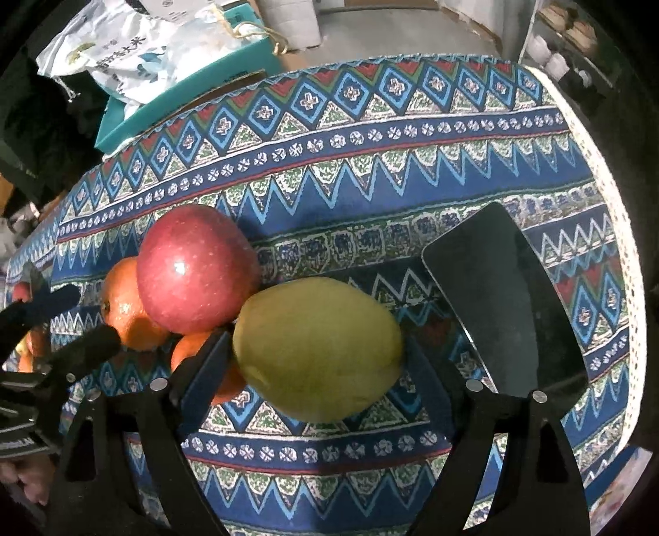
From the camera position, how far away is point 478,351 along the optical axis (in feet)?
0.385

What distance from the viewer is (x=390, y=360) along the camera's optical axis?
0.096 meters

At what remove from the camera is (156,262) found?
0.099 m

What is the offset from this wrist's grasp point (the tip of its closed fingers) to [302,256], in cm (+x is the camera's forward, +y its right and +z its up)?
(3.2, -1.2, 4.3)

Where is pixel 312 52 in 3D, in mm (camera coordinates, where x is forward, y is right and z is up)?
(736, -24, 837)

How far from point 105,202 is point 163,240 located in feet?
0.642

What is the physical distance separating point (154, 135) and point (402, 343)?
27.3 cm

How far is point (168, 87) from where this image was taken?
0.301 meters

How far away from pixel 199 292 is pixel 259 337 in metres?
0.033

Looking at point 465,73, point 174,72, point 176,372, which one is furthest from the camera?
point 174,72

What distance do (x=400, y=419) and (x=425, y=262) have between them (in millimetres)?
93

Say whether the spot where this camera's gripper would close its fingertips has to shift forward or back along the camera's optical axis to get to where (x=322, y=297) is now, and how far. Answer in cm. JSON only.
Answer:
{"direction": "back", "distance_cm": 2.9}

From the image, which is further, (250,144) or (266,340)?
(250,144)

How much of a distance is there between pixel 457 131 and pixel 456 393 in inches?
7.11

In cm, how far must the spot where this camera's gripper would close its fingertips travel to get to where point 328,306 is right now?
3.8

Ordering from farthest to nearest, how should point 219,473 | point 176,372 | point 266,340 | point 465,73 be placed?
point 465,73 → point 219,473 → point 266,340 → point 176,372

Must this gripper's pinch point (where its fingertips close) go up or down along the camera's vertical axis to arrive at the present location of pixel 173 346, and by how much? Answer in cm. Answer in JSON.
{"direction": "down", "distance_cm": 2.3}

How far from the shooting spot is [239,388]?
0.126 metres

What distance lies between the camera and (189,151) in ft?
0.605

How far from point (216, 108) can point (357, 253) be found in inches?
6.87

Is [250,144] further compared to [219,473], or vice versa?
[250,144]

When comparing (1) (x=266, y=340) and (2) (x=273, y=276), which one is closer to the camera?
(1) (x=266, y=340)

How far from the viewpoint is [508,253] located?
125 mm

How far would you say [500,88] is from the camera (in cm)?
14.1

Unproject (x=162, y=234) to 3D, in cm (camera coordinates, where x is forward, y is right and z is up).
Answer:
(10.2, -7.3, 1.5)

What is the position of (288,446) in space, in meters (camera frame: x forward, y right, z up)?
(0.129, -0.018, -0.111)

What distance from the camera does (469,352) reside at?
127 mm
